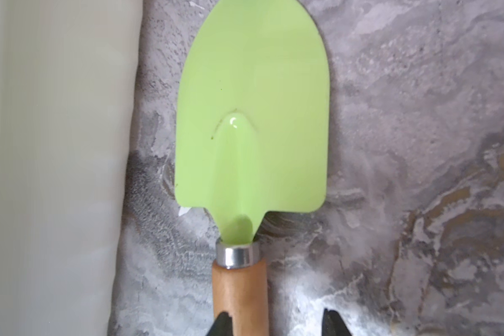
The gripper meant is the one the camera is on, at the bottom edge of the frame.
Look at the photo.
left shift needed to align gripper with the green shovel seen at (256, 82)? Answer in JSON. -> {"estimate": true}
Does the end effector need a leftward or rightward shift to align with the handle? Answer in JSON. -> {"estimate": "left"}
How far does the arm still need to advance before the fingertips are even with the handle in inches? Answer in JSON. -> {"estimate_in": 0.6}
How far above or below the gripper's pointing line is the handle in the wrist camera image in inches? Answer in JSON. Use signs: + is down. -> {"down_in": -0.1}
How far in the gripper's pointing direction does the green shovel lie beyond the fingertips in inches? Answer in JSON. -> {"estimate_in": 2.2}
